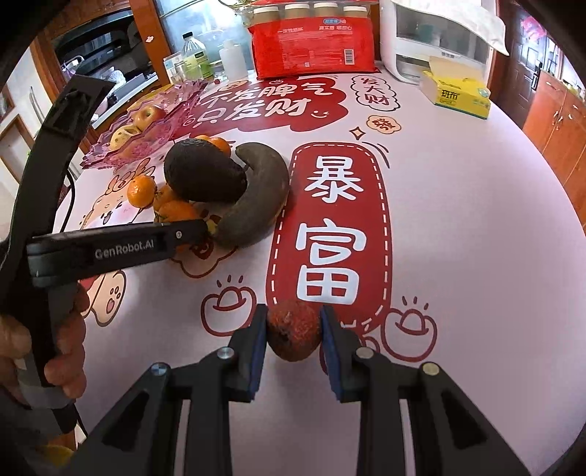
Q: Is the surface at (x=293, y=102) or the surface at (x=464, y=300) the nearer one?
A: The surface at (x=464, y=300).
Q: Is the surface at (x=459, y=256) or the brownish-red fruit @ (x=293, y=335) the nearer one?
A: The brownish-red fruit @ (x=293, y=335).
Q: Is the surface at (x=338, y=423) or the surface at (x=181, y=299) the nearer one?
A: The surface at (x=338, y=423).
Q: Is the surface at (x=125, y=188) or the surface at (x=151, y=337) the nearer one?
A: The surface at (x=151, y=337).
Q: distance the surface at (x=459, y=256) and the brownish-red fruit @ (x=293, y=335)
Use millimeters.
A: ~152 mm.
